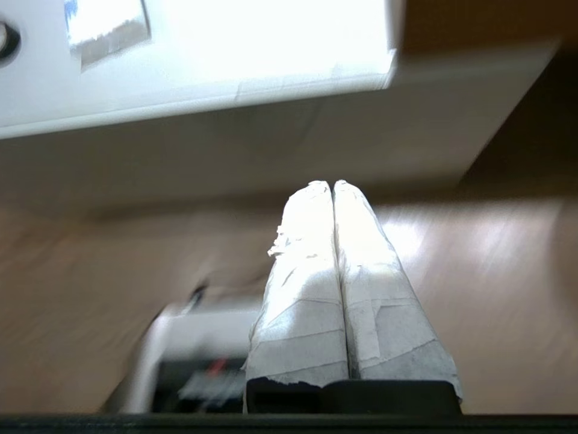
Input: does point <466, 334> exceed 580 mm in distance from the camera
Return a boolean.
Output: true
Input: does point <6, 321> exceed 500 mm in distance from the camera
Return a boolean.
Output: true
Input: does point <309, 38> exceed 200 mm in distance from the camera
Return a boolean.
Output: true
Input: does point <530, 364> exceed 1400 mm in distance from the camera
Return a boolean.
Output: false
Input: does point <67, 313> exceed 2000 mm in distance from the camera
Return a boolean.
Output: false
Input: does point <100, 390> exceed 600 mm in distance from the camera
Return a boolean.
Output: true
